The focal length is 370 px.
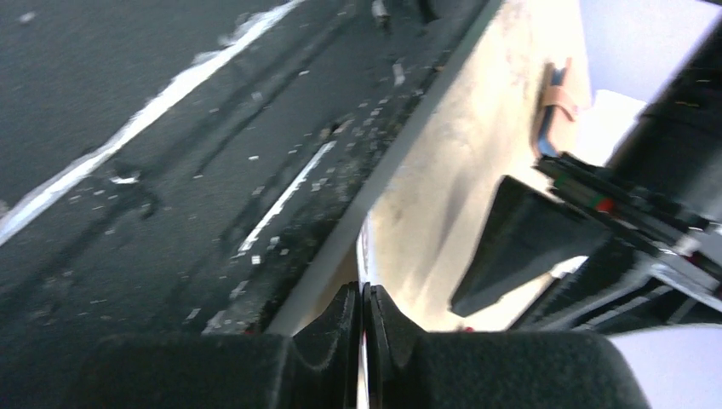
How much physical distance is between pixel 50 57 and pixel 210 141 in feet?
0.142

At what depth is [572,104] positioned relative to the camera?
36.8 centimetres

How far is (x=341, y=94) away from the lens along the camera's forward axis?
6.46 inches

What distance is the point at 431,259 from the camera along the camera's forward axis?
0.767 ft

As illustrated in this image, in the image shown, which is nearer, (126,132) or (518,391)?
(518,391)

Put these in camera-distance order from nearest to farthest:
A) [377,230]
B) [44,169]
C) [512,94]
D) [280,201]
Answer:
1. [44,169]
2. [280,201]
3. [377,230]
4. [512,94]

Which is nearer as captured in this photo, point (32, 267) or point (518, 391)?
point (518, 391)

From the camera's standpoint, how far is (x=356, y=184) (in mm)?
181

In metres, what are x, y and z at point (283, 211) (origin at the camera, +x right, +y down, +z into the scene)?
(-0.033, 0.001, 0.145)

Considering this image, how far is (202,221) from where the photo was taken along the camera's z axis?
120mm

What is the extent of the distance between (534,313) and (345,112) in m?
0.125

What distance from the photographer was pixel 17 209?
0.085 meters

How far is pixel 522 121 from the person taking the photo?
34.1 cm

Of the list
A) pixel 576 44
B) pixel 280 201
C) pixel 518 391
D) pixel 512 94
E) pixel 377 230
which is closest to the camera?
pixel 518 391

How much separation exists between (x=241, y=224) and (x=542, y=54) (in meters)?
0.372

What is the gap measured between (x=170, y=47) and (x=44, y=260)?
66 mm

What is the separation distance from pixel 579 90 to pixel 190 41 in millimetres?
401

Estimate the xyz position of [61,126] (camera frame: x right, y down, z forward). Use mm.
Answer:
(-75, -20, 89)

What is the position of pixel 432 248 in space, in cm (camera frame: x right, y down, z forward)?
(4.1, 2.5, 23.3)

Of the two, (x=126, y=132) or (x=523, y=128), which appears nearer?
(x=126, y=132)

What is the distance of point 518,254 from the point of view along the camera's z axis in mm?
194

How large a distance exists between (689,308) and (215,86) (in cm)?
23.0

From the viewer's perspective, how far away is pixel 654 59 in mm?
485
